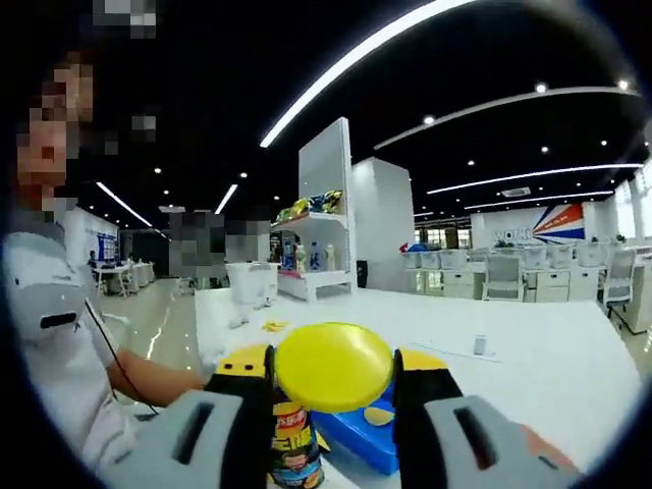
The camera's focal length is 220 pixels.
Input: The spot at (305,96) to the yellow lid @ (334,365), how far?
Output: 2.23 m
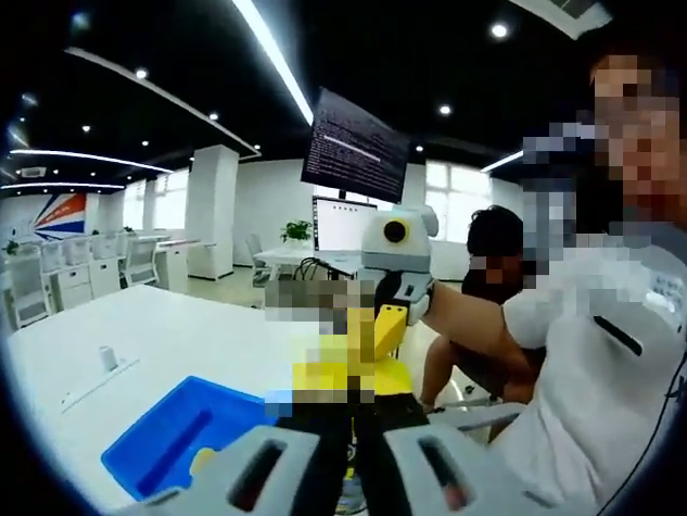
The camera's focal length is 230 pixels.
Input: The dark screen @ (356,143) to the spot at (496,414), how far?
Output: 0.98 m
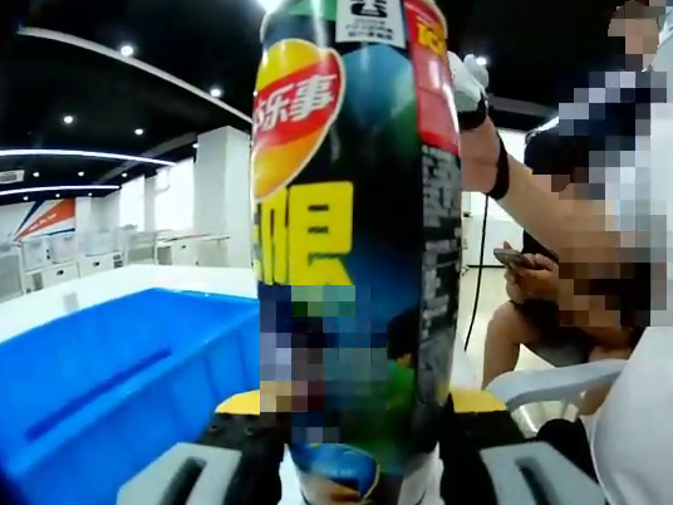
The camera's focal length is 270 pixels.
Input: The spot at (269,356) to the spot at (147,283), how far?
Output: 0.70 m
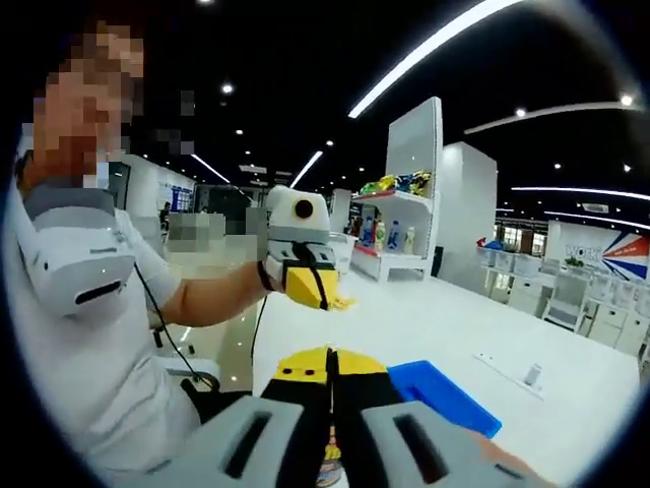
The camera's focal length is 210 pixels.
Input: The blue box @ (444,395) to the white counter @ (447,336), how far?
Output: 0.36 m
